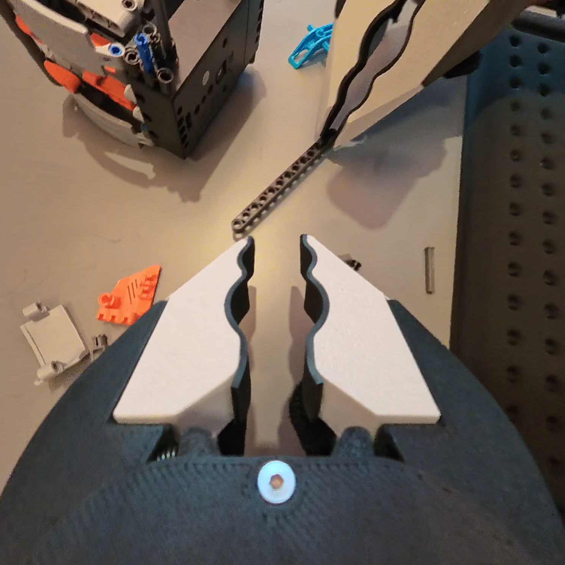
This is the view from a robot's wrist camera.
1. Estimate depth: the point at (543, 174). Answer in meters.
0.212 meters.
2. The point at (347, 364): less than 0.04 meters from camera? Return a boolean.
False
